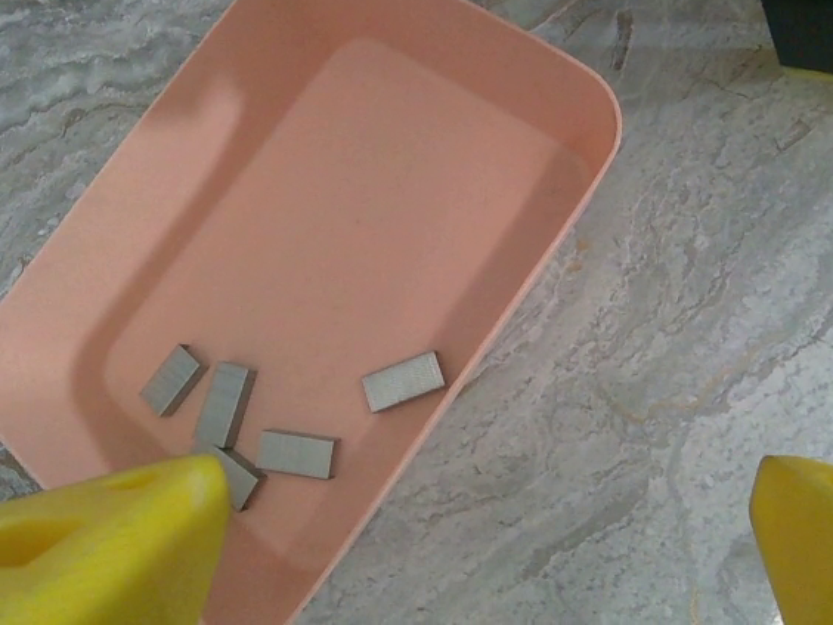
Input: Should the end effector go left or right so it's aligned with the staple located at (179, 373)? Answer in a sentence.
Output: With respect to the fingers, the staple located at (179, 373) is located on the left.
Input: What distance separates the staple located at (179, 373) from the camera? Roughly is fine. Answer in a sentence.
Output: The range from the camera to the staple located at (179, 373) is 20 cm.
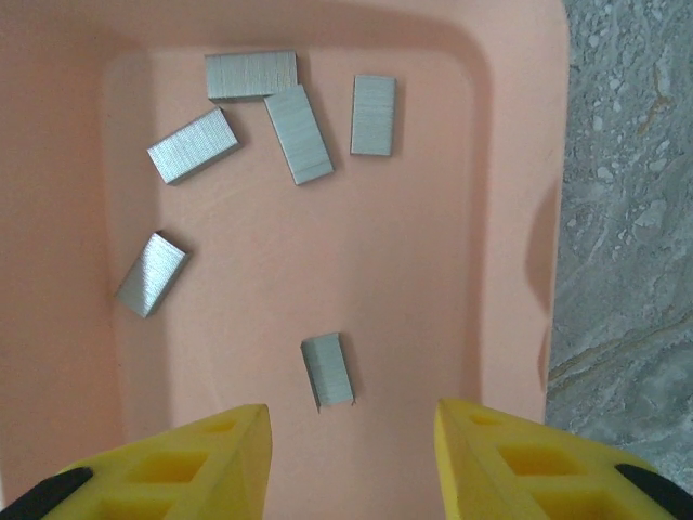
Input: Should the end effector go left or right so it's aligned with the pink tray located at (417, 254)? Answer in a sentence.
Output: With respect to the fingers, the pink tray is located on the right.
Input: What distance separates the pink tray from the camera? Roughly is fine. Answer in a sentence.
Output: The range from the camera to the pink tray is 14 cm.
